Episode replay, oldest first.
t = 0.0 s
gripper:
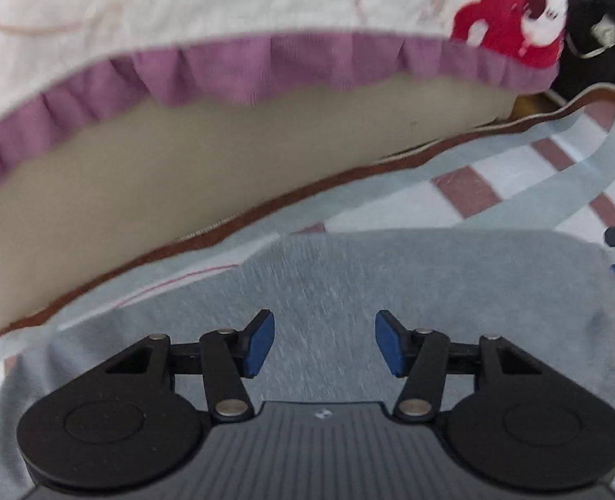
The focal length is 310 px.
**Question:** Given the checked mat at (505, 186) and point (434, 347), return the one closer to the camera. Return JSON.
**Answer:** {"result": "point (434, 347)"}

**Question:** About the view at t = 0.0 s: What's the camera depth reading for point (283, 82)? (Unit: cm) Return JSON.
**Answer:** {"result_cm": 22.6}

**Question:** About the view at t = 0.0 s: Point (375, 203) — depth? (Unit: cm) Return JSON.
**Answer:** {"result_cm": 36.7}

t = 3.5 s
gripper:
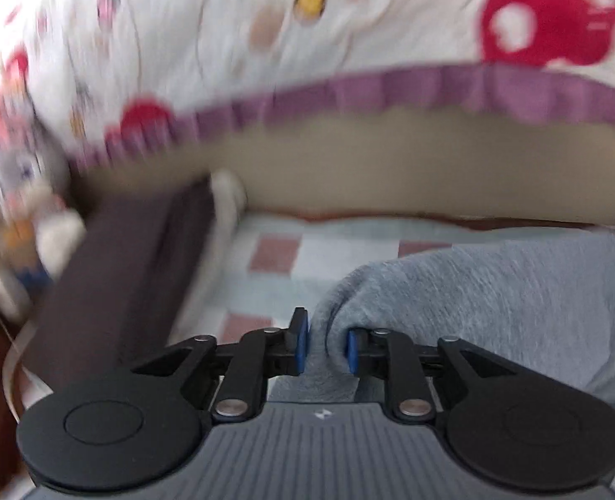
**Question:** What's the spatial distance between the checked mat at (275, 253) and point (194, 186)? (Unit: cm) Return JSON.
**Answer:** {"result_cm": 15.8}

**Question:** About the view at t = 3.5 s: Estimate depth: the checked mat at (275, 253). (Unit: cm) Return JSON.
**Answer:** {"result_cm": 47.8}

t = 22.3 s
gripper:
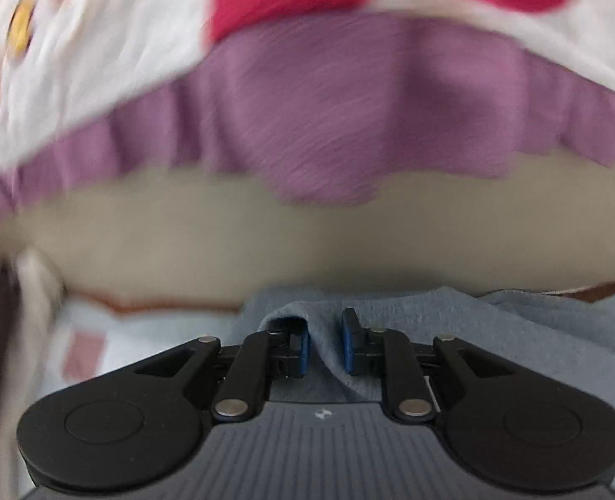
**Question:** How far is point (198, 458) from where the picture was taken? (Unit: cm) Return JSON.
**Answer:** {"result_cm": 4.7}

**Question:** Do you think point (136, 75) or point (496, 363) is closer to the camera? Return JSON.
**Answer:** {"result": "point (496, 363)"}

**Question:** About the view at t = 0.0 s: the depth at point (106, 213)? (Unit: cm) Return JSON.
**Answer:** {"result_cm": 26.9}

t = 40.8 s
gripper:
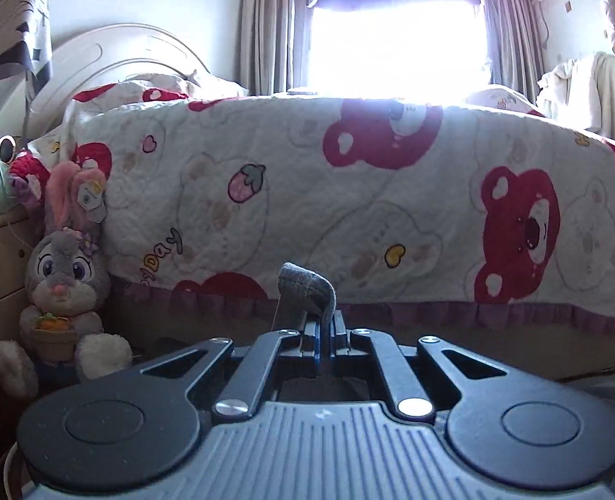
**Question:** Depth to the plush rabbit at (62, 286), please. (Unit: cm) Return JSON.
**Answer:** {"result_cm": 49.9}

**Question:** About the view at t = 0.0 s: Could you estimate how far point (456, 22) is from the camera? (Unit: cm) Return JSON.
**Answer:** {"result_cm": 20.5}

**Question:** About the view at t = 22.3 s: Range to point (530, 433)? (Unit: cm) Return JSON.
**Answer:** {"result_cm": 4.5}

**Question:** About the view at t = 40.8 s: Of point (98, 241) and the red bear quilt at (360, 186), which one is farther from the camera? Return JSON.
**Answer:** {"result": "point (98, 241)"}

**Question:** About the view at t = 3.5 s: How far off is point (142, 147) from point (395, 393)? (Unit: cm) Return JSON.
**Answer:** {"result_cm": 52.9}

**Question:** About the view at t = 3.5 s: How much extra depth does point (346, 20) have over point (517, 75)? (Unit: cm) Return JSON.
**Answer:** {"result_cm": 3.3}

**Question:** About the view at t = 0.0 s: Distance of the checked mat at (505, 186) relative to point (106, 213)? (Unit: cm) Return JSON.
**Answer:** {"result_cm": 50.2}

